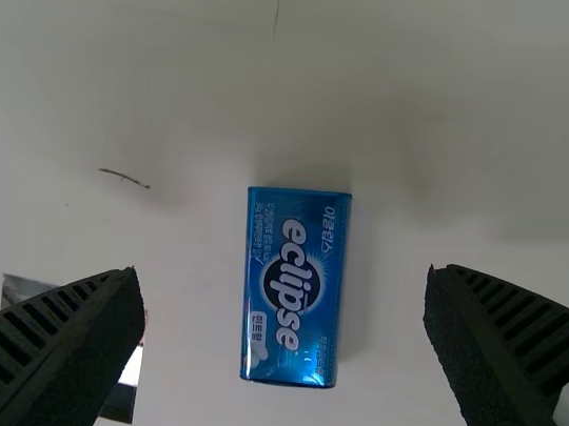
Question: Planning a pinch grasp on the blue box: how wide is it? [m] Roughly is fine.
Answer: 0.04 metres.

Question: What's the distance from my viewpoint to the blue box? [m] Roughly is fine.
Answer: 0.15 metres.

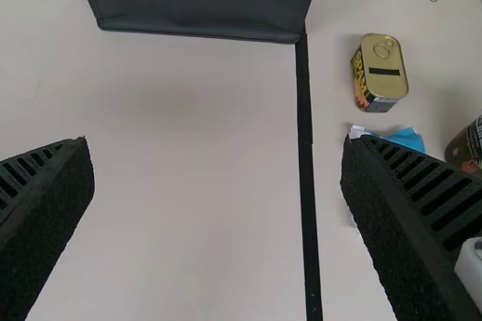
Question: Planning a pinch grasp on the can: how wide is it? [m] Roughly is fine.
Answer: 0.06 metres.

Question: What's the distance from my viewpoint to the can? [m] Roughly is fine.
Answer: 0.48 metres.

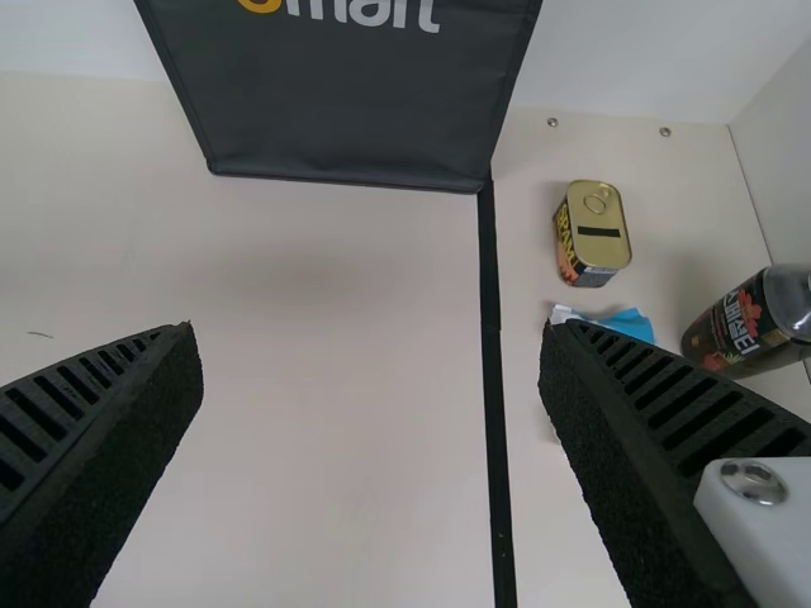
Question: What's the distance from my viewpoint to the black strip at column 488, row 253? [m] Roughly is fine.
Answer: 0.51 metres.

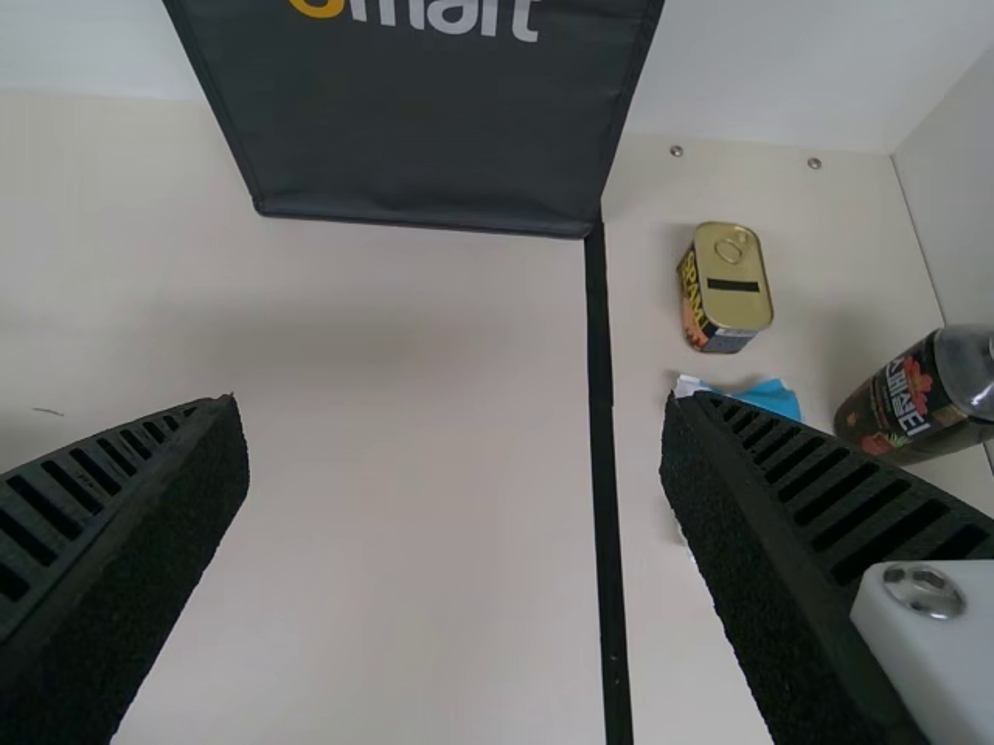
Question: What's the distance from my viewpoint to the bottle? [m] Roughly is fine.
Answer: 0.39 metres.

